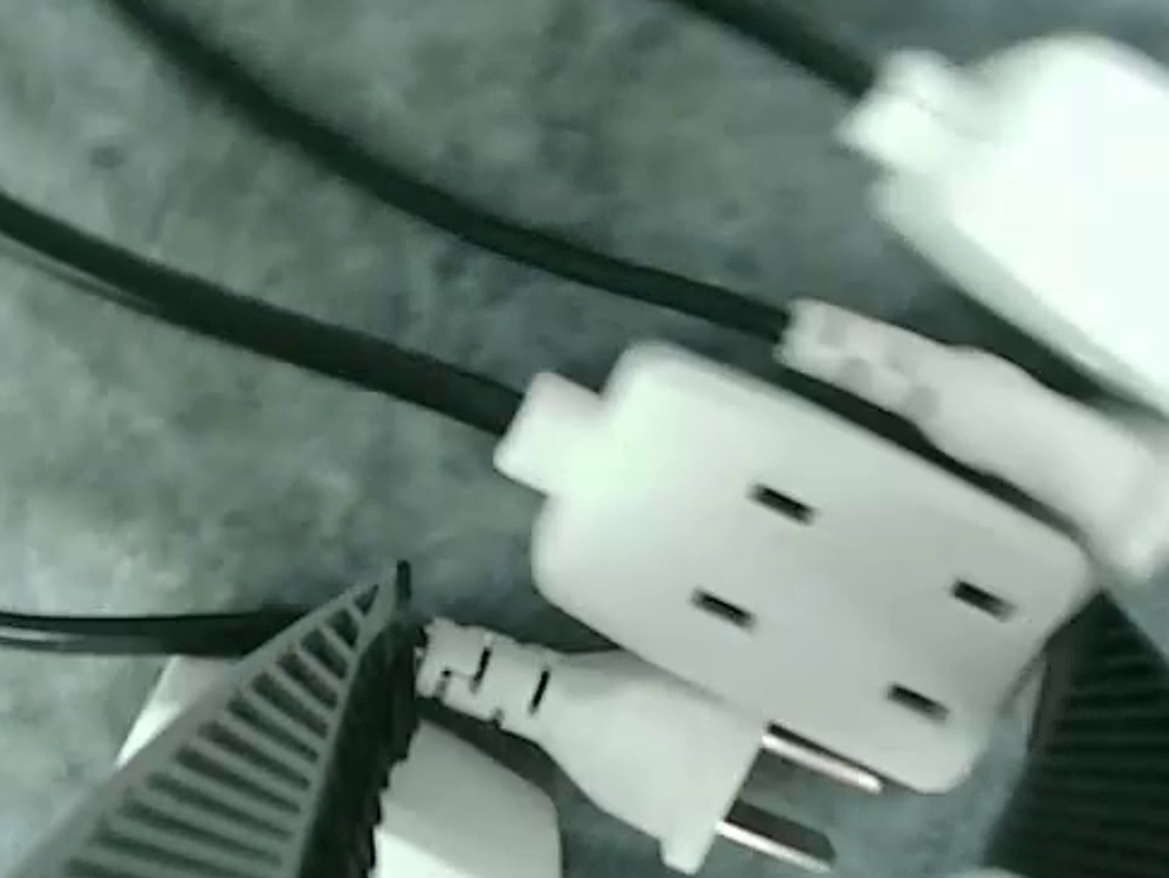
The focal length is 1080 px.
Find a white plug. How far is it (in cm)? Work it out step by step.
Position in the image: (643, 737)
Edge pixels: (426, 650), (830, 849)
Size in the image = √((830 - 426)² + (849 - 650)²) = 450 px
True size ≈ 5.3 cm
Distance = focal length × true size / size in the image = 1080 × 5.3 / 450 = 12.7 cm
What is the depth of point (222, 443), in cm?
12.2
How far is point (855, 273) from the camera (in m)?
0.117
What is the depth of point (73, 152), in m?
0.114
